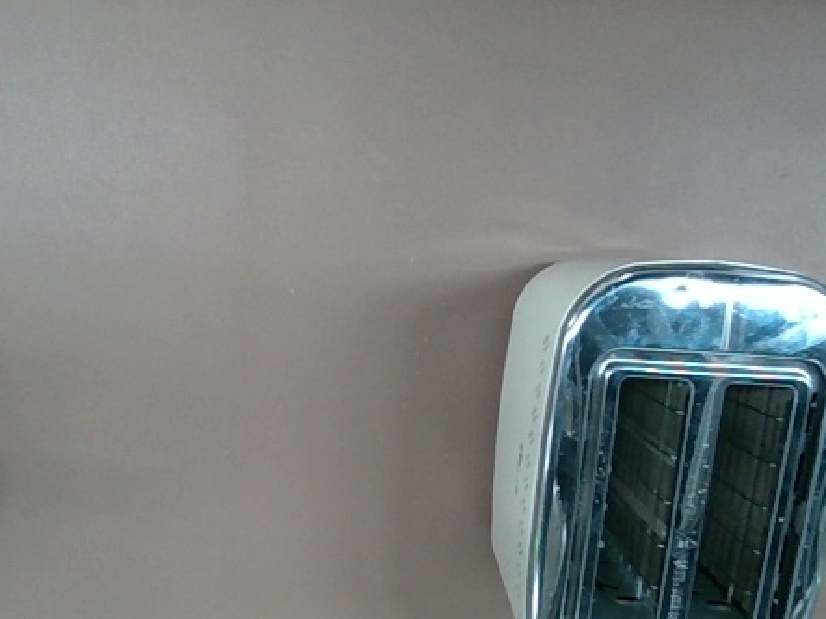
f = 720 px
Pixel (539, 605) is 17.6 cm above the table.
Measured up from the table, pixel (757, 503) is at 16.3 cm.
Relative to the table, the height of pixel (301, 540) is 0.0 cm.
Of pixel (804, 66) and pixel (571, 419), pixel (571, 419) is higher.
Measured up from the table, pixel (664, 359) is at 18.3 cm.
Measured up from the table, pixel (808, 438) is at 18.0 cm.
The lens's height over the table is 53.5 cm.
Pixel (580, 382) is 18.1 cm above the table.
